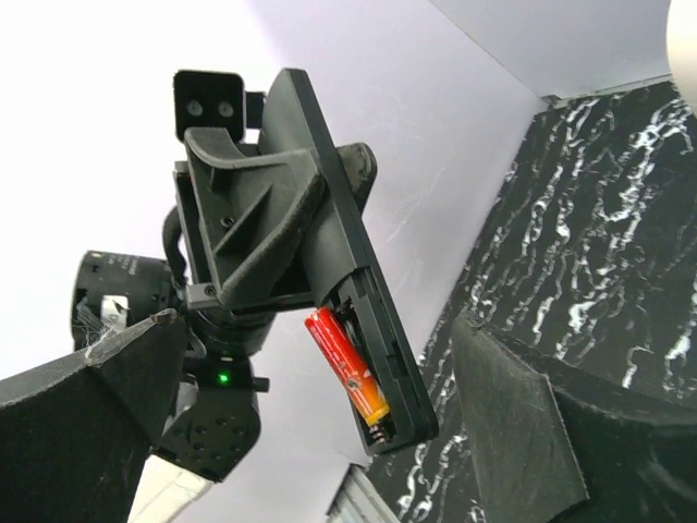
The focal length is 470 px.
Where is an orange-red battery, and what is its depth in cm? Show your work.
Position in the image: (346, 362)
Opposite edges: (316, 312), (381, 419)
Size in pixels = sqrt((381 - 316)^2 + (419 - 312)^2) = 125 px
Actual size ≈ 4.2 cm
Distance = focal length * actual size / size in pixels = 470 * 4.2 / 125 = 15.8 cm
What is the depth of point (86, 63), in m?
0.600
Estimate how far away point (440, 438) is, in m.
0.677
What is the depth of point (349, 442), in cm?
80.3
